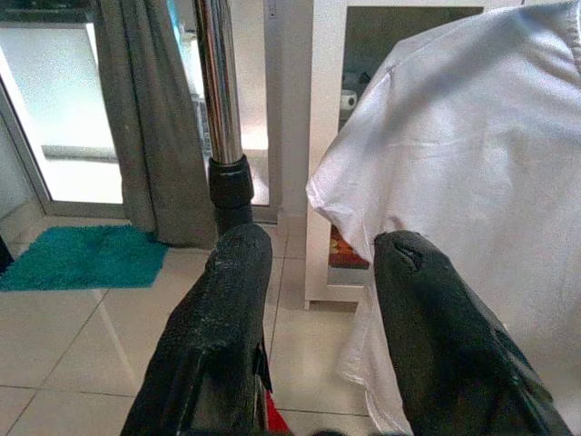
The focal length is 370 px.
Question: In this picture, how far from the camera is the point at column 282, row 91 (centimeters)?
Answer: 109.2 cm

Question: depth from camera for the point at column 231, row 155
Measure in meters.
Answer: 0.253 m

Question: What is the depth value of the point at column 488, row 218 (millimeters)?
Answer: 327 mm

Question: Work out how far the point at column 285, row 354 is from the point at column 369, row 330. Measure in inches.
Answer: 17.3 in

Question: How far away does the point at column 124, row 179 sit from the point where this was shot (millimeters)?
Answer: 1082 mm

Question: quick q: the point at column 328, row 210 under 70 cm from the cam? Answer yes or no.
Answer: Yes

